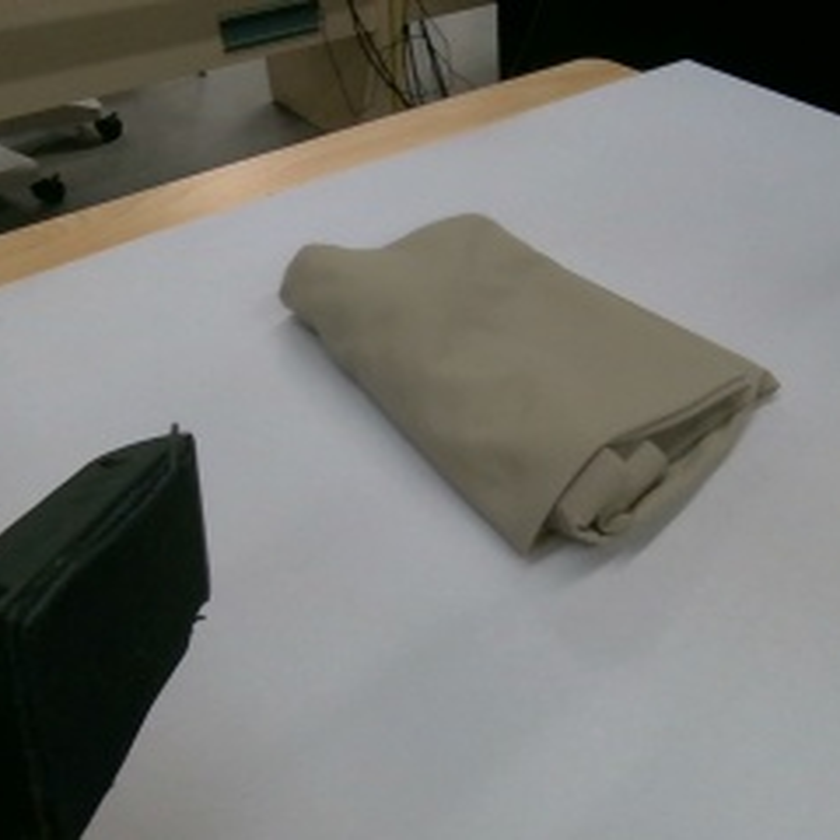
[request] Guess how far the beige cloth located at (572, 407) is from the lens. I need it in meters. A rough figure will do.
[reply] 0.28
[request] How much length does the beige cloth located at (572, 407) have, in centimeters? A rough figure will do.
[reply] 20
